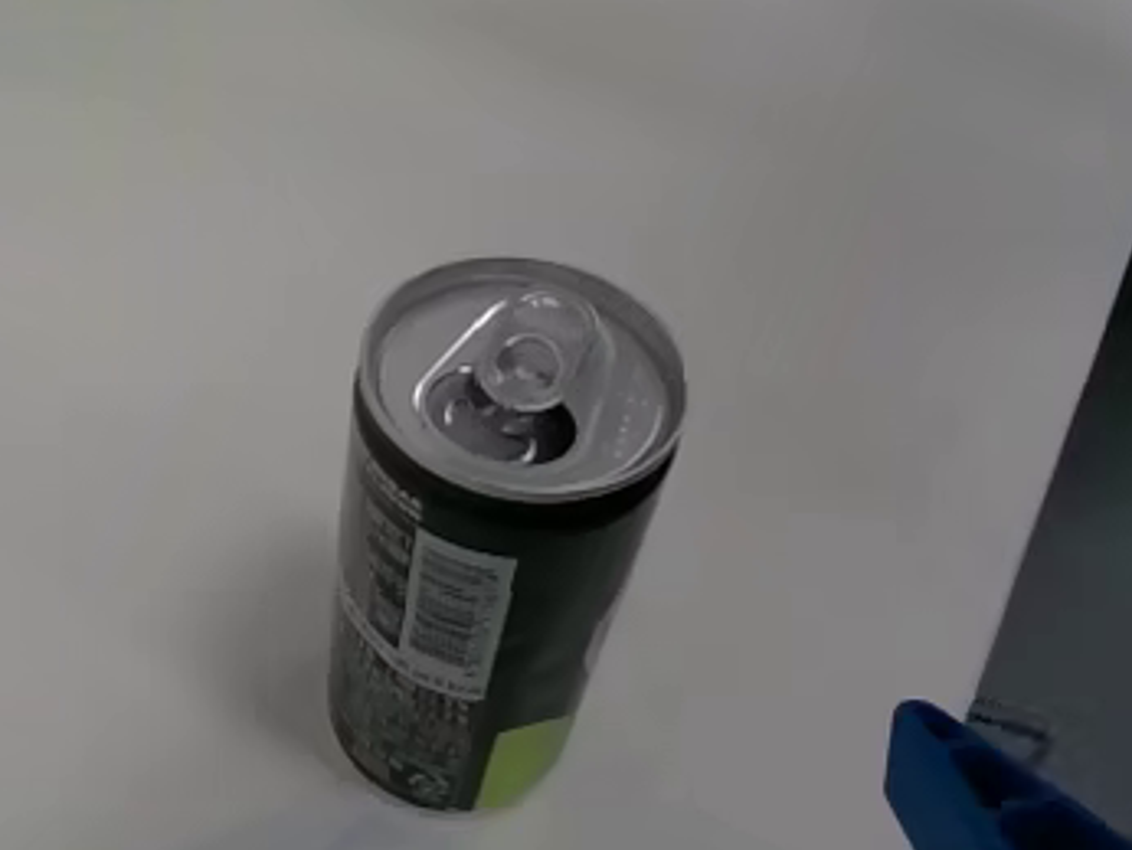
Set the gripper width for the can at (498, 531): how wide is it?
0.050 metres
